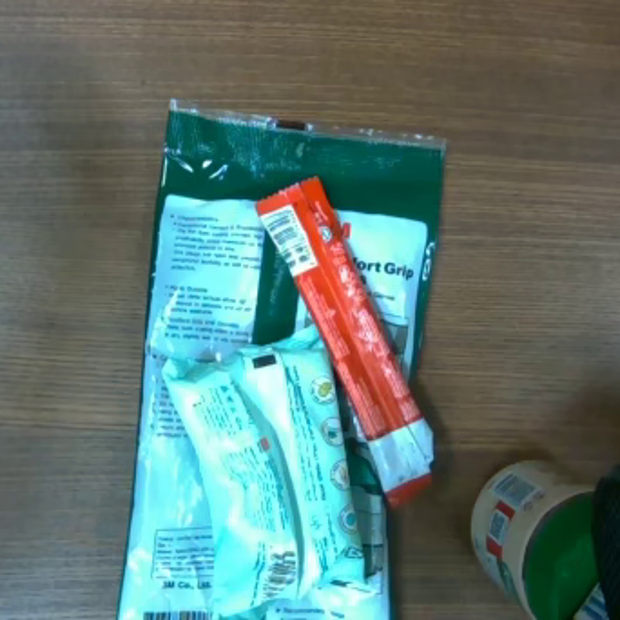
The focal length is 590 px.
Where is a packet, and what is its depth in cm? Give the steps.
Pixel: (256, 405)
Edge pixels: (203, 485), (345, 455)
Size in pixels = √((345 - 203)² + (485 - 455)²) = 145 px
Real size ≈ 6.3 cm
Distance = focal length · real size / size in pixels = 590 · 6.3 / 145 = 25.6 cm
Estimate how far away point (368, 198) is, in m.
0.29
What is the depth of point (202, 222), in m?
0.28
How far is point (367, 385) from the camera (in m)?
0.27
